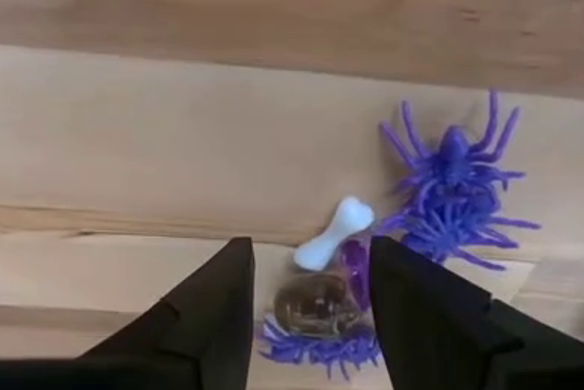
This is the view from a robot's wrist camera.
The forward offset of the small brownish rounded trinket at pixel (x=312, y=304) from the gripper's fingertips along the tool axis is 2.6cm.
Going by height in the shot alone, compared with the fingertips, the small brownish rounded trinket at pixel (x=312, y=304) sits lower.
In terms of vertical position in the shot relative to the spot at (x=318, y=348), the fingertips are further up.
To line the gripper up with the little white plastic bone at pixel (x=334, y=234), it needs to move 0.6cm to the right.
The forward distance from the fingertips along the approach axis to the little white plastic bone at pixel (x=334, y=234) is 1.7cm.
